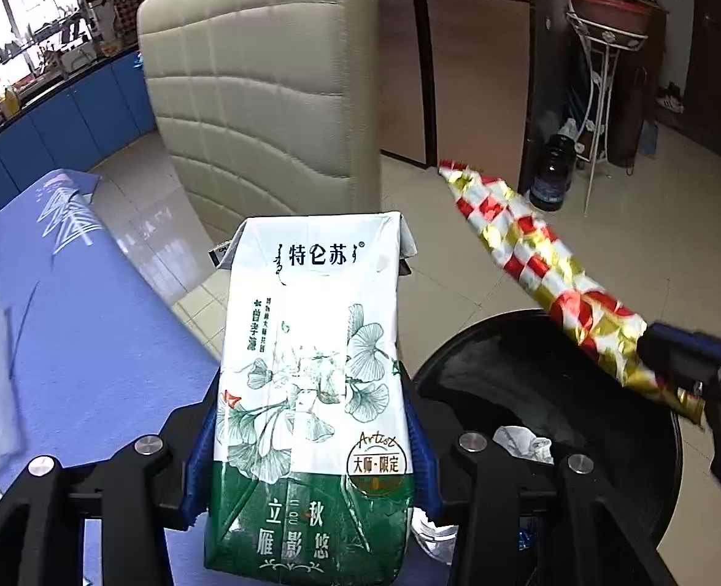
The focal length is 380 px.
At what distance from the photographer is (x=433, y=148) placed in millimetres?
1518

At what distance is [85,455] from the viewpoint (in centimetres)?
15.2

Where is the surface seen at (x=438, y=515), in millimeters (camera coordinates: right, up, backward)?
(17, -45, -66)

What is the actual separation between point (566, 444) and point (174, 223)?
71.90 inches

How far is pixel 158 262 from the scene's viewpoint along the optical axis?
1.497 m

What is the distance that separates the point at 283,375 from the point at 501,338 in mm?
226

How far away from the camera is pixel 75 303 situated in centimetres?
23.2

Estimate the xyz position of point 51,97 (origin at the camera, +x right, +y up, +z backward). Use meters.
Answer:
(-2.227, 1.441, -1.785)

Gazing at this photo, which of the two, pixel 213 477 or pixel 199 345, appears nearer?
pixel 213 477

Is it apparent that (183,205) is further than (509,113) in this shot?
Yes

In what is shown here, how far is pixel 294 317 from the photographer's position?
4.00 inches

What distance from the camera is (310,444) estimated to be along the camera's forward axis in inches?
3.36

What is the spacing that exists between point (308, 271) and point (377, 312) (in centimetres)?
2.3

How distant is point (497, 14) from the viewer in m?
0.900

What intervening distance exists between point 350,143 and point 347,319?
7.52 inches

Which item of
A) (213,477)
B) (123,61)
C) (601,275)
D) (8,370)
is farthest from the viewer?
(123,61)

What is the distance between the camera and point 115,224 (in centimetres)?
175.4

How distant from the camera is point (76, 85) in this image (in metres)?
1.893

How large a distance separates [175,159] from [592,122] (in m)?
1.568

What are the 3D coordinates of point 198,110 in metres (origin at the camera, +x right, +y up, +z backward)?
(-0.189, 0.220, -0.383)

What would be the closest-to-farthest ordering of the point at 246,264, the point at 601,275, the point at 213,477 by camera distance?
the point at 213,477 < the point at 246,264 < the point at 601,275

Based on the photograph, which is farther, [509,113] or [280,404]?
[509,113]

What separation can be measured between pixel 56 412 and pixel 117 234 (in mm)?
1914
